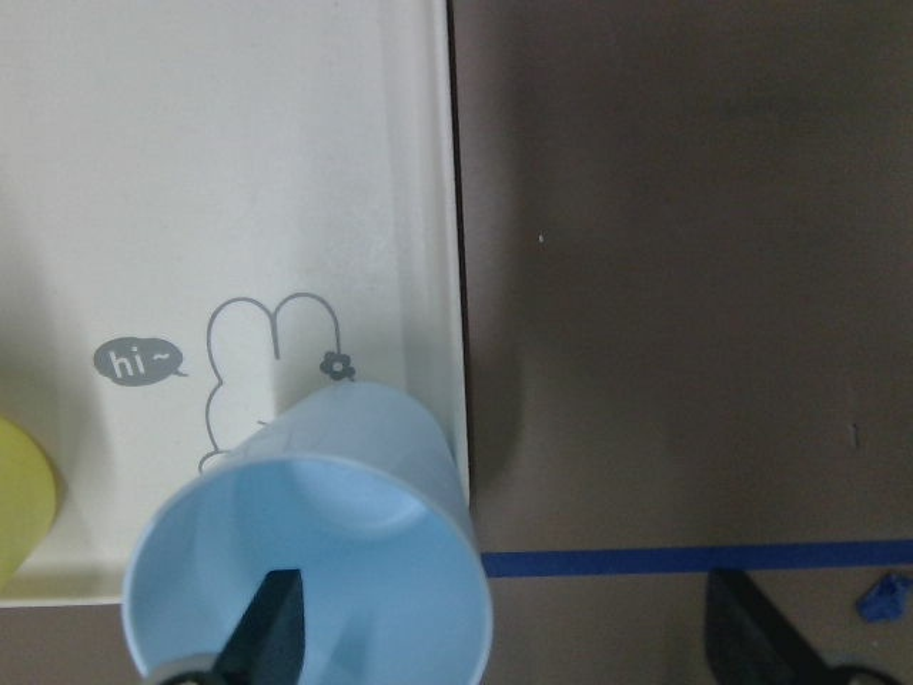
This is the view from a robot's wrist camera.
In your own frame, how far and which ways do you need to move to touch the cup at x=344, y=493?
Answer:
5.1cm to the left / 0.2cm up / 5.7cm forward.
